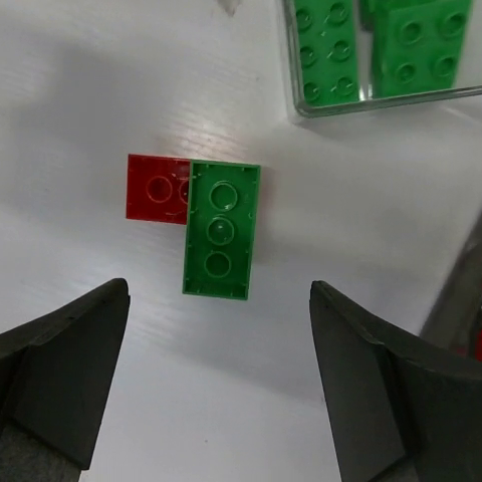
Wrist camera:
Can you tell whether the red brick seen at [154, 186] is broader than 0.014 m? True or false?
true
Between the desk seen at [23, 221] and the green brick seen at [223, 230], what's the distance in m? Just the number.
0.119
